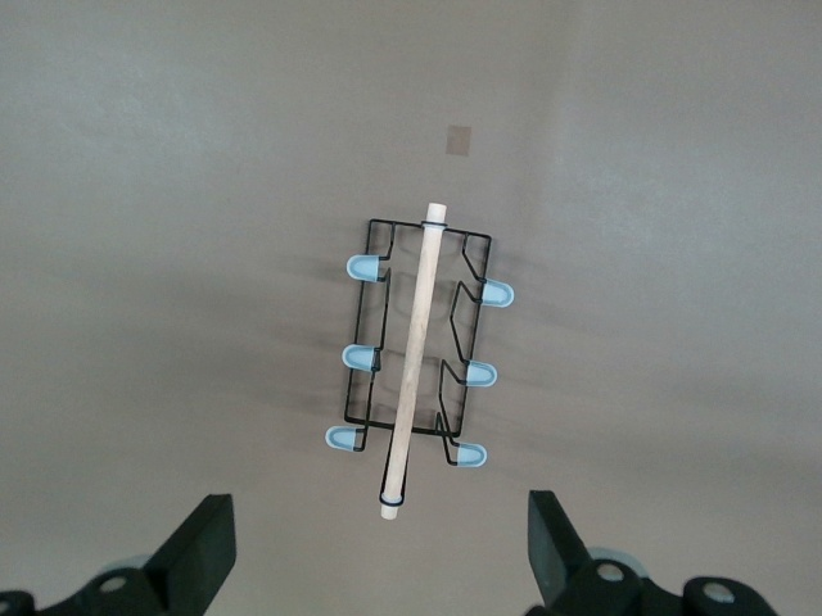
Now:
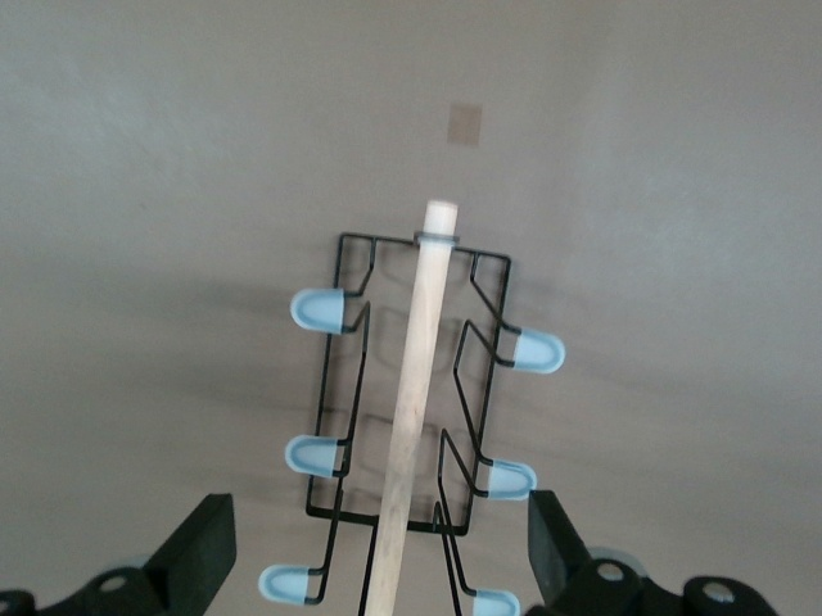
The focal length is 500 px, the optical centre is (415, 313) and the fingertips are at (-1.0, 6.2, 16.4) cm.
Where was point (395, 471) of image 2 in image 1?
[407, 382]
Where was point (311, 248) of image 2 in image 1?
[348, 230]
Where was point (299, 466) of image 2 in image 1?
[350, 363]
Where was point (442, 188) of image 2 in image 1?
[442, 186]
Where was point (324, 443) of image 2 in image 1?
[366, 349]
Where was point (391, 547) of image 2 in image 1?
[404, 430]
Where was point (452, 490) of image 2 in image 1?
[450, 406]
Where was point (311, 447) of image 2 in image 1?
[358, 351]
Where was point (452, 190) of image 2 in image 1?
[449, 188]
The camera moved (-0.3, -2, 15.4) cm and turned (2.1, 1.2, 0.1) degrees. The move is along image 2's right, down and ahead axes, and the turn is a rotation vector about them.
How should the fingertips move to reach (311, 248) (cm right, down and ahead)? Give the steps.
Match in image 1: (348, 230)
Lens distortion: small
With the camera's turn undone = (348, 230) rotated by (-2.1, -1.2, -0.1) degrees = (338, 249)
Disparity in x = 338 - 311 = 27 px
Pixels from centre = 338 - 415 = -77 px
Depth = (focal length * move right - pixels from centre * move ahead) / disparity = (500 * (-0.3) - (-77) * 15.4) / 27 = (-150 - (-1185.8)) / 27 = 1035.8 / 27 = 38.4 cm
Right of the camera = (x - centre x) * depth / focal length = (311 - 415) * 38.4 / 500 = -8.0 cm
Down from the camera = (y - centre y) * depth / focal length = (248 - 313) * 38.4 / 500 = -5.0 cm
From the fingertips = (right, down, depth) - fingertips = (-8.0, -5.0, 38.4) - (-1.0, 6.2, 16.4) = (-7.0, -11.2, 22.0) cm
Between the fingers? no
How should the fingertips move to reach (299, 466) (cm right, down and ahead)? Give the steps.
Match in image 1: (350, 363)
Lens distortion: small
With the camera's turn undone = (350, 363) rotated by (-2.1, -1.2, -0.1) degrees = (339, 382)
Disparity in y = 382 - 466 = -84 px
Pixels from centre = 382 - 313 = 69 px
Depth = (focal length * move down - pixels from centre * move ahead) / disparity = (500 * (-2) - 69 * 15.4) / (-84) = (-1000 - 1062.6) / (-84) = -2062.6 / (-84) = 24.6 cm
Right of the camera = (x - centre x) * depth / focal length = (299 - 415) * 24.6 / 500 = -5.7 cm
Down from the camera = (y - centre y) * depth / focal length = (466 - 313) * 24.6 / 500 = 7.5 cm
From the fingertips = (right, down, depth) - fingertips = (-5.7, 7.5, 24.6) - (-1.0, 6.2, 16.4) = (-4.7, 1.3, 8.2) cm
Between the fingers? no
